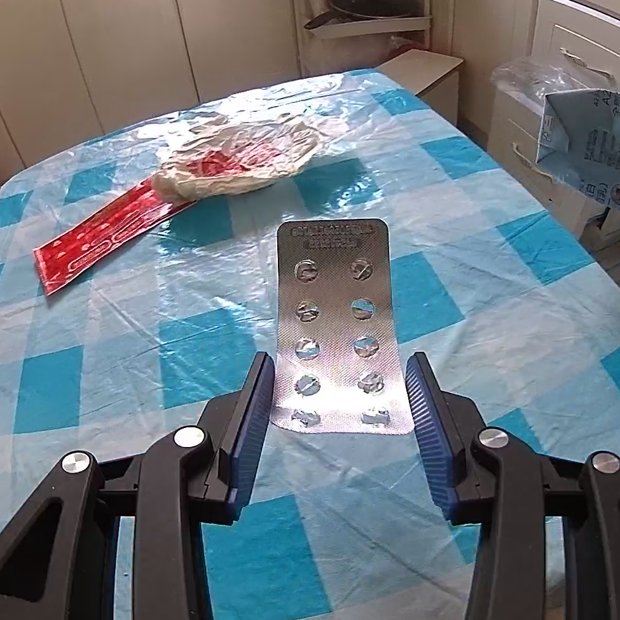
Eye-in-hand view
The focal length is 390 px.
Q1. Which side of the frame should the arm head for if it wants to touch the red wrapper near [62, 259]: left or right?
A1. Left

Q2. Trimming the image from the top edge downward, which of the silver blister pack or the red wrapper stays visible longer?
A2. The silver blister pack

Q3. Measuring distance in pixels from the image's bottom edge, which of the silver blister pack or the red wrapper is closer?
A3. The silver blister pack

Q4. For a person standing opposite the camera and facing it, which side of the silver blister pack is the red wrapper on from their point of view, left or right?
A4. Right

